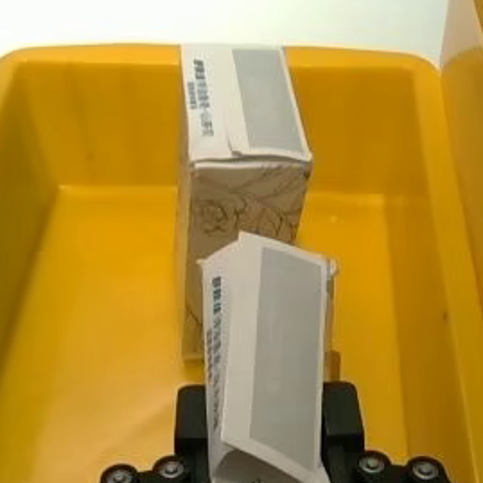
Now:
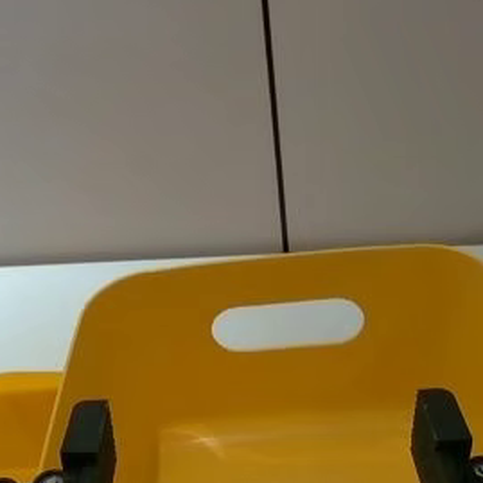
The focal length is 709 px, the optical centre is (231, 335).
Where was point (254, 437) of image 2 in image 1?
out of view
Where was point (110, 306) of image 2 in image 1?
out of view
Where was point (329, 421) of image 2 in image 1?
out of view
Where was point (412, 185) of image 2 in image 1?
out of view
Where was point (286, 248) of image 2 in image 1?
out of view
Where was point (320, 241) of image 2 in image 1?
out of view
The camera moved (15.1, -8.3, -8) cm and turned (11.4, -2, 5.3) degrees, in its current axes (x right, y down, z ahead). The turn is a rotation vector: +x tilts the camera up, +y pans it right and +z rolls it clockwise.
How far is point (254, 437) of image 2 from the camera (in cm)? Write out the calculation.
Match in image 1: out of view, so can't triangulate
Depth ≈ 42.7 cm
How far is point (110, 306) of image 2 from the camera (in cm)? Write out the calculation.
Match in image 1: out of view, so can't triangulate
Depth ≈ 35.9 cm
